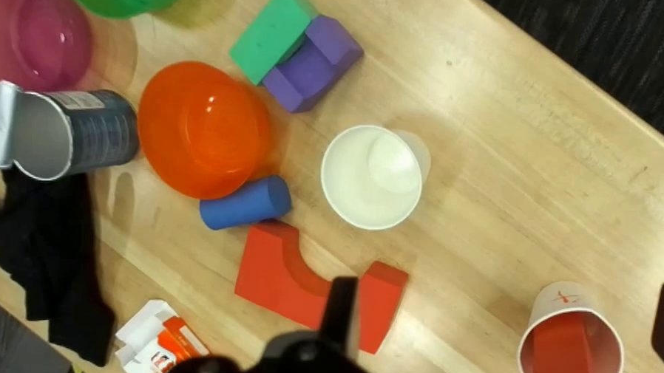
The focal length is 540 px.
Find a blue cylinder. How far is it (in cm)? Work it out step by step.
Pixel: (259, 202)
Edges: (202, 220), (289, 192)
Apparent size = sqrt((289 - 202)^2 + (220 - 192)^2) = 91 px
Real size ≈ 8.3 cm
Depth = focal length * real size / apparent size = 540 * 8.3 / 91 = 49.3 cm
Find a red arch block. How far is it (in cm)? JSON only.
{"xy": [276, 283], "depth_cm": 50.8}
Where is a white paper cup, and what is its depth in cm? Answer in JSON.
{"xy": [562, 298], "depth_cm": 43.0}
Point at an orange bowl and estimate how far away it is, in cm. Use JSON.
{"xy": [204, 131], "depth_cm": 52.0}
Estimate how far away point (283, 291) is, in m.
0.509
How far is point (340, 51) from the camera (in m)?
0.432
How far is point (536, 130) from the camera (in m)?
0.451
